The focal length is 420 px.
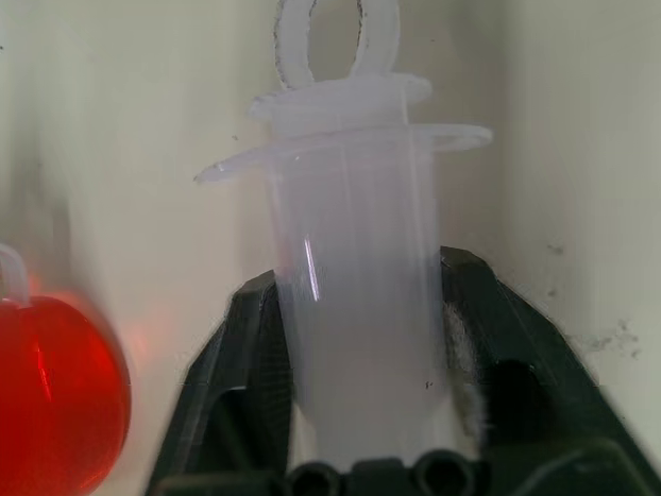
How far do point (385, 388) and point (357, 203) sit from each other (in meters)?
0.036

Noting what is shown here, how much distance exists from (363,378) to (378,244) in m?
0.026

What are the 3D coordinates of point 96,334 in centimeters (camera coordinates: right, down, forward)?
(-8.7, 3.2, 15.4)

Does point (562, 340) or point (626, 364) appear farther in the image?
point (626, 364)

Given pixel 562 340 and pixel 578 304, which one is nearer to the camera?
pixel 562 340

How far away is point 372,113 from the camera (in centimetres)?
7.7

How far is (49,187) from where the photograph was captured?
0.526 ft

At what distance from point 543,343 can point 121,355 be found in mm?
143

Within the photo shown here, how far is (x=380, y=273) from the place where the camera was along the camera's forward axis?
7.7 centimetres

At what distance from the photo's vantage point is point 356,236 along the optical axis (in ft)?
0.249

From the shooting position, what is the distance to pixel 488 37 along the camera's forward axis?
95 millimetres

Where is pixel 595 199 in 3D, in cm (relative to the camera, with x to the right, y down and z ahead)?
(5.7, -1.0, 9.0)

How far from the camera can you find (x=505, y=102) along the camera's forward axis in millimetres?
94

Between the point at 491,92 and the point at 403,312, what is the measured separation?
0.180ft

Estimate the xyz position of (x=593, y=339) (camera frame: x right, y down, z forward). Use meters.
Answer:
(0.057, 0.020, 0.092)

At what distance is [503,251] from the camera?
96mm

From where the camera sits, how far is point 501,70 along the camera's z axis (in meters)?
0.094

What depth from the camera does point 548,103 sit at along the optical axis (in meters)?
0.092

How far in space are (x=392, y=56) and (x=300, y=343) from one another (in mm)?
58
